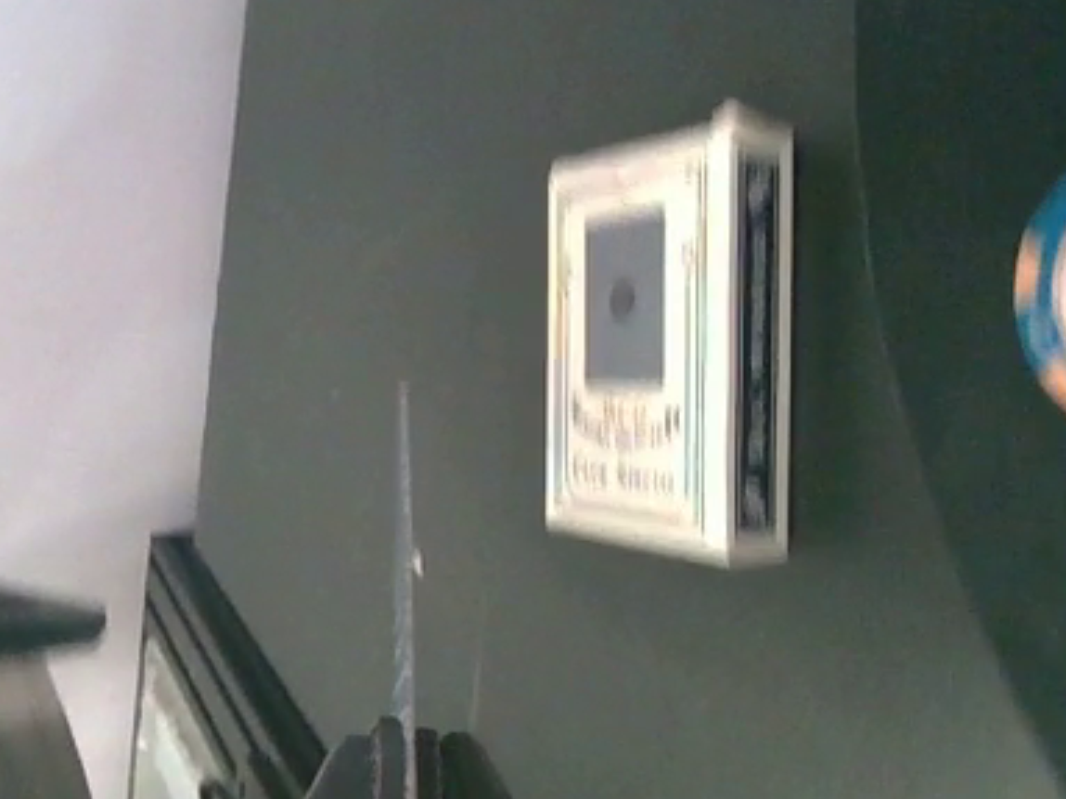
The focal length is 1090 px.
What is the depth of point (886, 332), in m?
0.21
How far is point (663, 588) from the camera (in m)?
0.27
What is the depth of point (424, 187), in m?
0.38
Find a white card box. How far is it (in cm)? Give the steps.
Location: (672, 224)
Edges: (666, 554), (672, 134)
Size in the image = √((672 - 666)² + (554 - 134)²) = 420 px
Actual size ≈ 9.2 cm
Depth = focal length · actual size / size in the image = 1090 · 9.2 / 420 = 23.9 cm
